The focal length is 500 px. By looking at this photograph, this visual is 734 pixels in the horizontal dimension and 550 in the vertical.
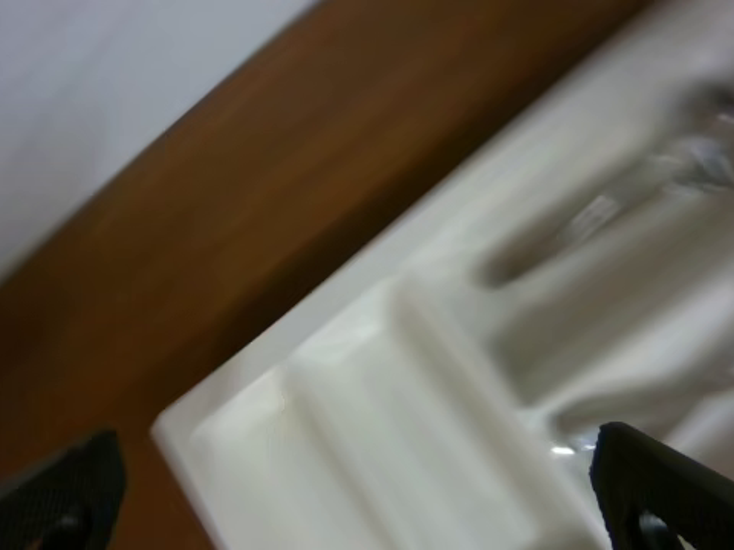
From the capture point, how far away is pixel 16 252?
401 mm

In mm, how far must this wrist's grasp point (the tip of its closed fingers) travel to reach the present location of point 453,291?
219

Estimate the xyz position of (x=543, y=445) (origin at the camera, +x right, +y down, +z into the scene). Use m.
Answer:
(0.100, 0.096, 0.280)

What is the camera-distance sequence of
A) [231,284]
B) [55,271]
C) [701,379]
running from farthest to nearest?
[55,271], [231,284], [701,379]

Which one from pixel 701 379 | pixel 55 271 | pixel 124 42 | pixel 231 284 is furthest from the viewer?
pixel 55 271

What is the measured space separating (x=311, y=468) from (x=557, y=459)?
0.493 ft

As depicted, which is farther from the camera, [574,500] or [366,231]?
[366,231]

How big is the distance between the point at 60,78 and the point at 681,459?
359 millimetres

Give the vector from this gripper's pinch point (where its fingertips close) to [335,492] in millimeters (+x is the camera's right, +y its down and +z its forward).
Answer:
(-18, 104, 217)

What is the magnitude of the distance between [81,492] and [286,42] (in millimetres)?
359

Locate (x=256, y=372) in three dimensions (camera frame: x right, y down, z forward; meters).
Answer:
(-0.065, 0.057, 0.288)

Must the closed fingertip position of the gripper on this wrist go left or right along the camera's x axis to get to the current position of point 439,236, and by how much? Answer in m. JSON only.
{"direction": "right", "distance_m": 0.040}

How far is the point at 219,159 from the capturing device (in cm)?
37.5

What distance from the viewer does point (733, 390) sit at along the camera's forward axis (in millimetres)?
256

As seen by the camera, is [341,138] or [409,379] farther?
[341,138]

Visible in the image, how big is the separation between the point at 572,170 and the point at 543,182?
0.069ft

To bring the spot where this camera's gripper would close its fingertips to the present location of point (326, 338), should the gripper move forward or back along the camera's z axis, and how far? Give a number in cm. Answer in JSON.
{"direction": "forward", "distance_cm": 19.2}

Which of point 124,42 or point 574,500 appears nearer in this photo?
point 574,500

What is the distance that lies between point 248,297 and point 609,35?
0.287 metres

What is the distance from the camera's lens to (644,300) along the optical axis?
27.3cm

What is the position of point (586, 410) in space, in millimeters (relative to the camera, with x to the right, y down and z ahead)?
(122, 75, 276)

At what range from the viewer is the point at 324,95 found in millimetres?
355

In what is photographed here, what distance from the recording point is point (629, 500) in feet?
0.275

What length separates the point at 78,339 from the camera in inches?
15.43

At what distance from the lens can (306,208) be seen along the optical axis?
1.140 feet

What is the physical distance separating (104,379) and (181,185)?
0.161 m

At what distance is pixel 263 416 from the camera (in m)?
0.331
